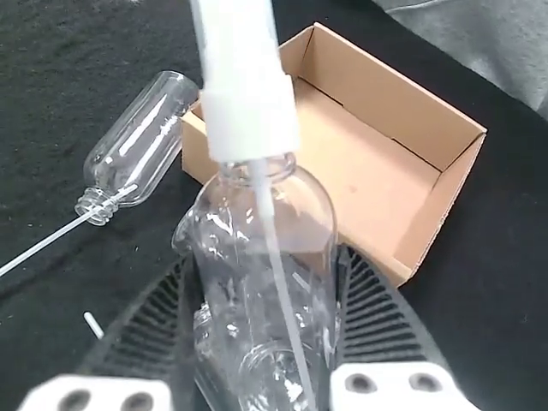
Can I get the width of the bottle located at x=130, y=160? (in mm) 41 mm
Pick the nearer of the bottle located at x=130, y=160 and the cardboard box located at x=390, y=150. the bottle
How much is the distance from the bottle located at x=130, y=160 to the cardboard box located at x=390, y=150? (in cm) 20.8 cm
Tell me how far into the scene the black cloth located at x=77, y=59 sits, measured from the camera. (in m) 0.305 m
